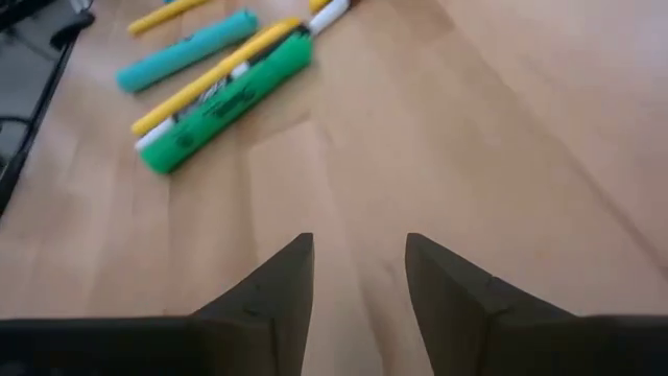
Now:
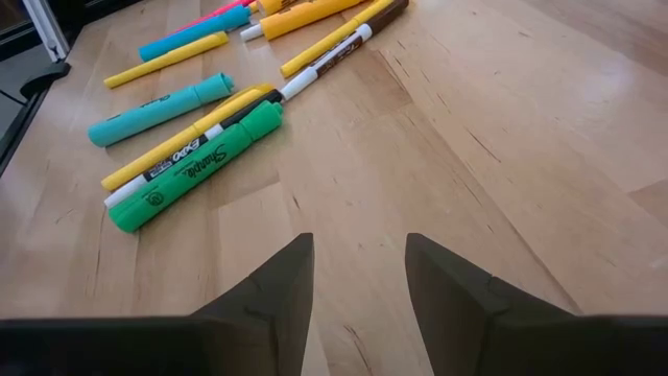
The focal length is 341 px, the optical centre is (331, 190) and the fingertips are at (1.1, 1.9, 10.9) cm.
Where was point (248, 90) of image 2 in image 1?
[274, 25]
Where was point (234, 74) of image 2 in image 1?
[259, 11]
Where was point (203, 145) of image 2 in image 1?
[230, 84]
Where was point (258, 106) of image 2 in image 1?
[285, 41]
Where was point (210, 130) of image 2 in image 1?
[236, 68]
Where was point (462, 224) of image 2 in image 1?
[520, 166]
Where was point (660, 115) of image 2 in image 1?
out of view
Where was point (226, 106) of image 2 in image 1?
[252, 43]
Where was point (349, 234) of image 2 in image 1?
[387, 173]
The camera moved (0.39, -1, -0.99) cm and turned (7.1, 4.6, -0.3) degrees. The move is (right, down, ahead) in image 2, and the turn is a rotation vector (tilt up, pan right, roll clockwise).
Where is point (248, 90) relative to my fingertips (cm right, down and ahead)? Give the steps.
In image 1: (274, 25)
Lens distortion: small
Corrected for the turn = (274, 25) rotated by (-7.1, -4.6, 0.3) degrees = (250, 72)
Shift in y = 72 - 90 = -18 px
Pixels from centre = 72 - 190 = -118 px
Depth = (focal length × move down - pixels from centre × move ahead) / shift = (341 × (-1) - (-118) × (-0.99)) / (-18) = (-341 - 116.82) / (-18) = -457.82 / (-18) = 25.4 cm
Right of the camera = (x - centre x) × depth / focal length = (248 - 331) × 25.4 / 341 = -6.2 cm
Down from the camera = (y - centre y) × depth / focal length = (90 - 190) × 25.4 / 341 = -7.4 cm
From the fingertips = (right, down, depth) - fingertips = (-6.2, -7.4, 25.4) - (1.1, 1.9, 10.9) = (-7.3, -9.3, 14.5) cm
Between the fingers? no
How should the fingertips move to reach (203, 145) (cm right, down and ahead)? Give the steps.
In image 1: (230, 84)
Lens distortion: small
Corrected for the turn = (230, 84) rotated by (-7.1, -4.6, 0.3) degrees = (203, 126)
Shift in y = 126 - 145 = -19 px
Pixels from centre = 126 - 190 = -64 px
Depth = (focal length × move down - pixels from centre × move ahead) / shift = (341 × (-1) - (-64) × (-0.99)) / (-19) = (-341 - 63.36) / (-19) = -404.36 / (-19) = 21.3 cm
Right of the camera = (x - centre x) × depth / focal length = (203 - 331) × 21.3 / 341 = -8.0 cm
Down from the camera = (y - centre y) × depth / focal length = (145 - 190) × 21.3 / 341 = -2.8 cm
From the fingertips = (right, down, depth) - fingertips = (-8.0, -2.8, 21.3) - (1.1, 1.9, 10.9) = (-9.1, -4.7, 10.4) cm
Between the fingers? no
